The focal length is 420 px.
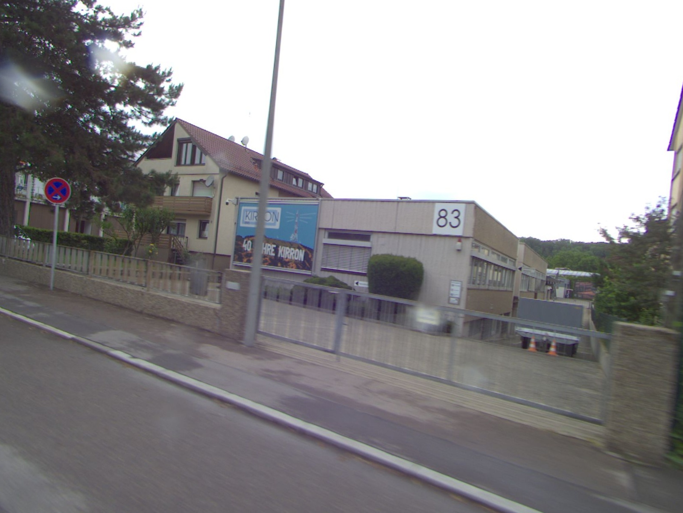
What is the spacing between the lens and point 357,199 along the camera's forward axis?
61.5 feet

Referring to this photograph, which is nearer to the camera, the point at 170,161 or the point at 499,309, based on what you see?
the point at 499,309

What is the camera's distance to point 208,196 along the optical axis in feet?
94.6

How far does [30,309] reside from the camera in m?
7.64

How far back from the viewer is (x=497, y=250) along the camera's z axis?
68.9ft

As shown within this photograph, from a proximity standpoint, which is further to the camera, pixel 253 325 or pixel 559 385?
pixel 559 385

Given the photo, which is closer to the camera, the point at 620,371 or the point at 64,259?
the point at 620,371

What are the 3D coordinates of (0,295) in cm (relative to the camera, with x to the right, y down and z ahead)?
(-716, 78, 865)

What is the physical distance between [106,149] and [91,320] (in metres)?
8.76

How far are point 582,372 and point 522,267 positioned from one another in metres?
17.1

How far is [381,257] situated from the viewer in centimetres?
1634

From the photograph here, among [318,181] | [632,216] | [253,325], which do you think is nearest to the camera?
[253,325]

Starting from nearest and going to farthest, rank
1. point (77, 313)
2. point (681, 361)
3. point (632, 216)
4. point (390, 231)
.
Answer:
point (681, 361)
point (77, 313)
point (632, 216)
point (390, 231)

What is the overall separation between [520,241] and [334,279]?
14.5 m

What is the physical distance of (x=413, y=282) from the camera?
16011 millimetres

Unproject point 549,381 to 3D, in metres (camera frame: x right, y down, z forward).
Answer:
(4.03, 2.34, 8.21)

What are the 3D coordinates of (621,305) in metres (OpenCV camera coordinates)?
(12.70, 2.12, 19.36)

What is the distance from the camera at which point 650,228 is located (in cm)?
1165

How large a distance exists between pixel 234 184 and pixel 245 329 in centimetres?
2379

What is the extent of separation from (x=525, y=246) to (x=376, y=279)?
17753mm

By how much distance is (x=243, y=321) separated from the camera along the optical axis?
7.12 meters

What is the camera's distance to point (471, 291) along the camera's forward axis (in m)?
17.0

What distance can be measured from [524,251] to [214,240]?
21332mm
